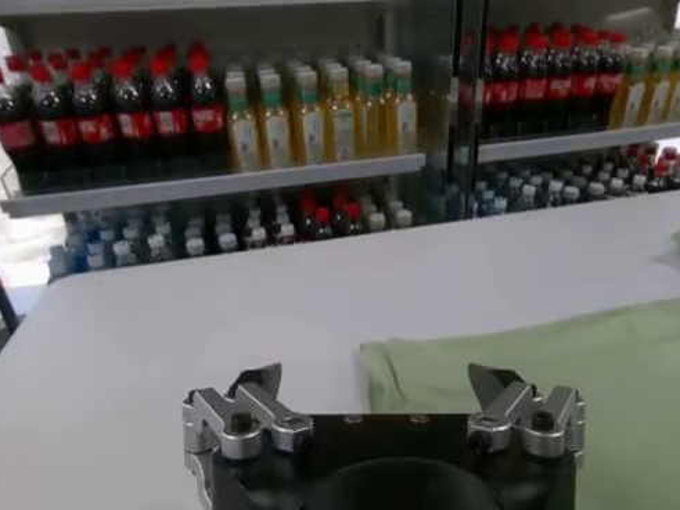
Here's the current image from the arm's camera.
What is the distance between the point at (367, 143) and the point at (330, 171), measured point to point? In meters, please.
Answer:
0.111 meters
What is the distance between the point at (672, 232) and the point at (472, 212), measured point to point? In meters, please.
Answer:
0.538 meters
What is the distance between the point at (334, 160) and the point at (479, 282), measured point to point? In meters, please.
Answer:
0.660 meters
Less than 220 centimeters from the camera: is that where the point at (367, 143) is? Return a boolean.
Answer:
true
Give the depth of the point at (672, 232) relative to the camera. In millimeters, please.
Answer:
501 millimeters
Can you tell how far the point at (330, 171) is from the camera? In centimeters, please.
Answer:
100.6 centimeters
